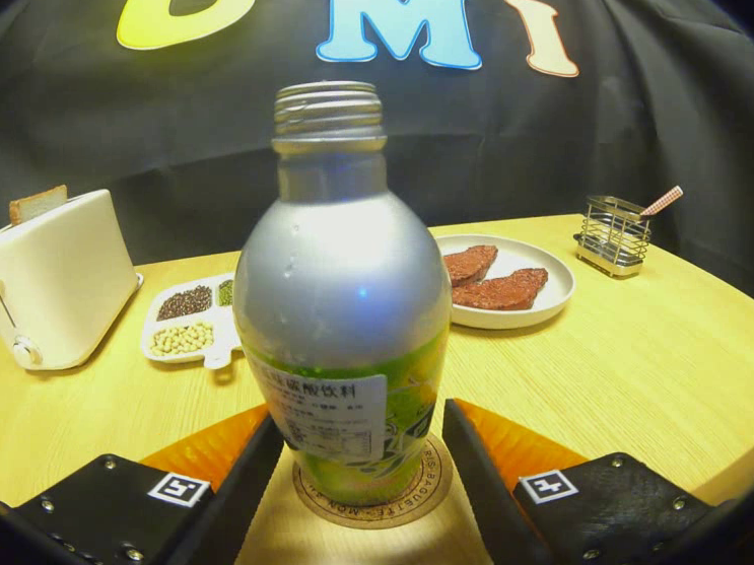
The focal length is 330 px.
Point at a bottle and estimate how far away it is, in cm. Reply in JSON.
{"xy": [339, 278], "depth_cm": 6.9}
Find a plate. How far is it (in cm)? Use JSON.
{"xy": [520, 256], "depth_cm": 39.5}
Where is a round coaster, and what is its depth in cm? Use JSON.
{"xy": [420, 496], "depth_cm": 12.5}
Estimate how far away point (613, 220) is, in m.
0.38
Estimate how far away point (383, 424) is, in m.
0.09
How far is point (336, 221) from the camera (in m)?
0.07
